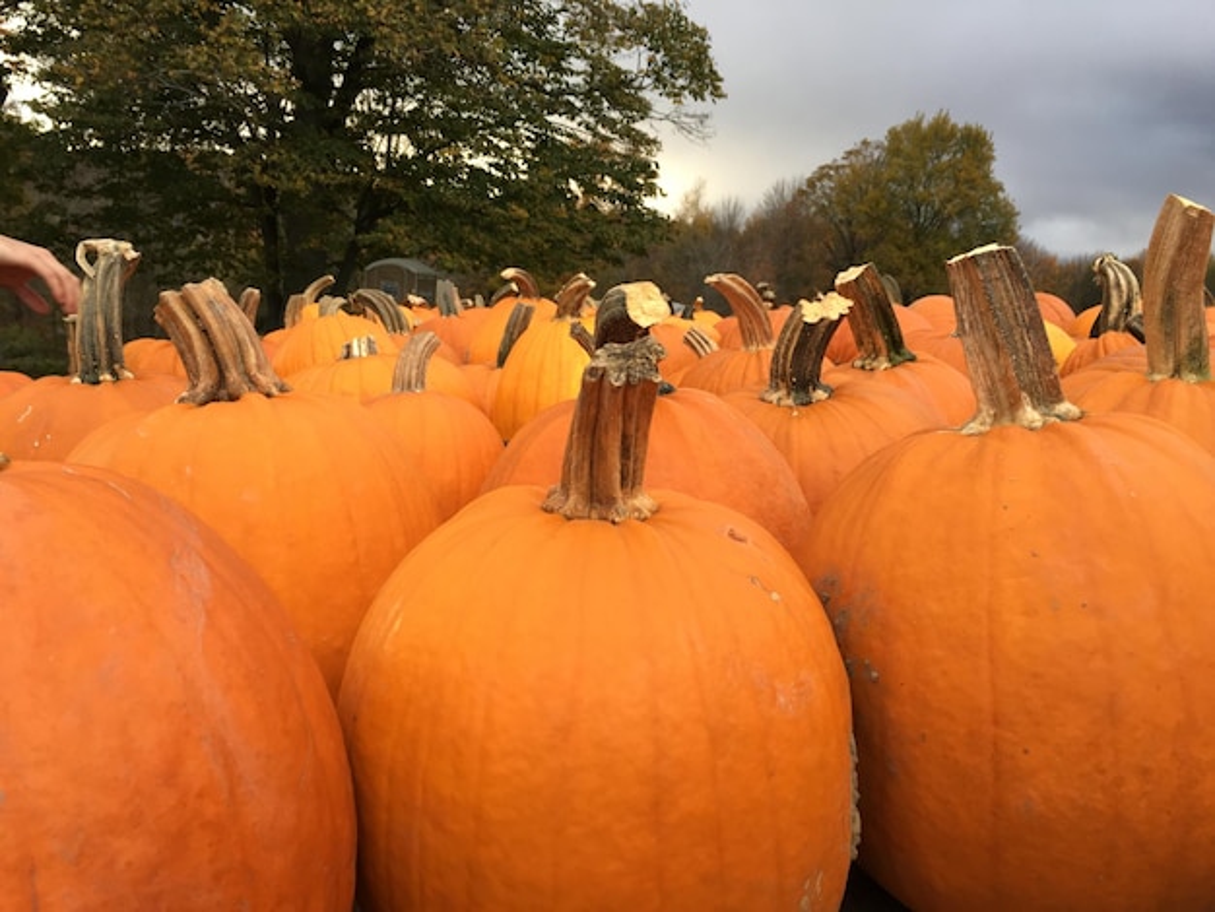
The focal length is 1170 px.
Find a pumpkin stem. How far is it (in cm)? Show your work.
Position in the image: (1004, 342)
Edges: (979, 247), (1029, 427)
Apparent size = sqrt((1029 - 979)**2 + (427 - 247)**2) = 187 px
Physical size ~ 11.0 cm
Depth = focal length * physical size / apparent size = 1170 * 11.0 / 187 = 68.8 cm
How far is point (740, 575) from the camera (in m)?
0.59
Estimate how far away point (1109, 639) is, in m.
0.60
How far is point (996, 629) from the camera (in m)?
0.61
